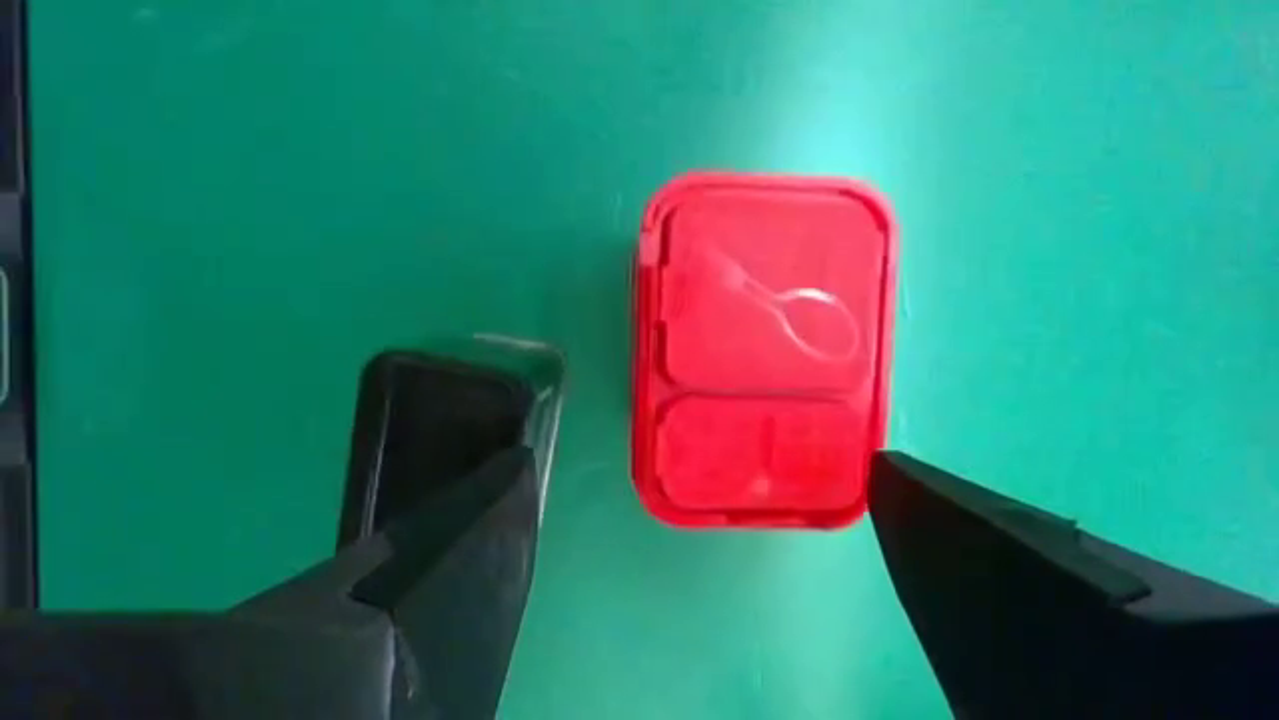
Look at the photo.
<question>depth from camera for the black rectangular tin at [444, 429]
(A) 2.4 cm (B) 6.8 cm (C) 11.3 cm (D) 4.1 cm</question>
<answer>(C) 11.3 cm</answer>
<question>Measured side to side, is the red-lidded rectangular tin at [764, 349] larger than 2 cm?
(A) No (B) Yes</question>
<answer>(B) Yes</answer>
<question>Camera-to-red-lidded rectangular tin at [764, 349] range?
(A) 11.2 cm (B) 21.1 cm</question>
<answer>(A) 11.2 cm</answer>
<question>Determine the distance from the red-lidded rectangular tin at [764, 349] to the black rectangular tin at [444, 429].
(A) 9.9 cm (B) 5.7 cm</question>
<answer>(B) 5.7 cm</answer>
